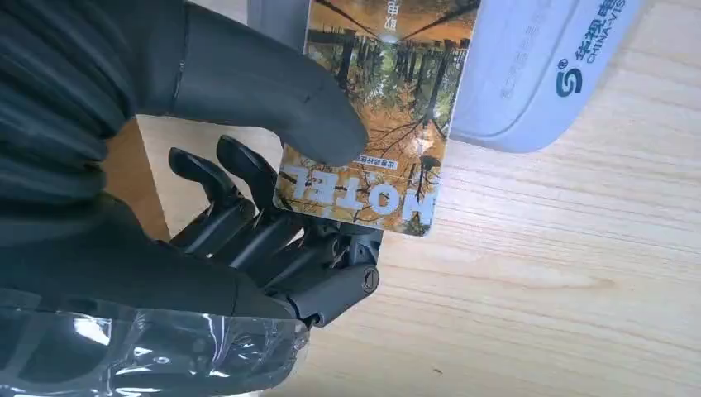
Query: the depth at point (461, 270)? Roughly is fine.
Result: 0.21 m from the camera.
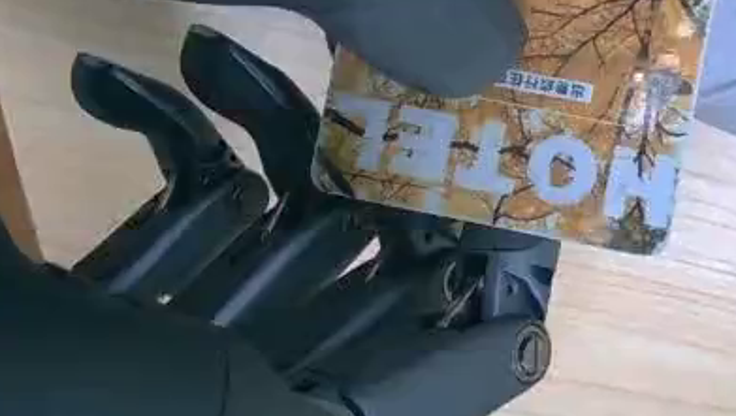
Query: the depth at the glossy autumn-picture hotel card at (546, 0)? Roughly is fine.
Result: 0.12 m from the camera.
